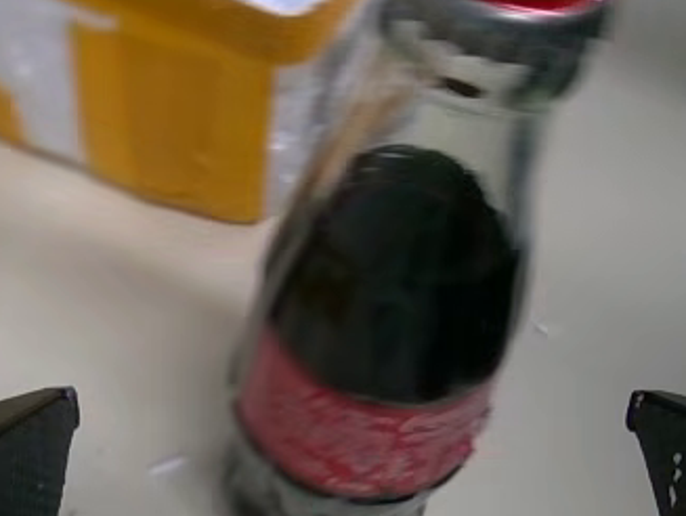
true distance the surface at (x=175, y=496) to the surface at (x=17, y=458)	6.4 inches.
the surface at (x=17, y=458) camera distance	3.1 inches.
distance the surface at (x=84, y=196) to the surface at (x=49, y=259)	1.2 inches.
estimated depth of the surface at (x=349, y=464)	6.6 inches.
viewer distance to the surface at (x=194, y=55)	8.9 inches.
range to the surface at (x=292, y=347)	6.3 inches.
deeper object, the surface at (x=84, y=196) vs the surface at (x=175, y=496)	The surface at (x=84, y=196).
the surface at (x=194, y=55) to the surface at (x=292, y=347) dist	4.1 inches.
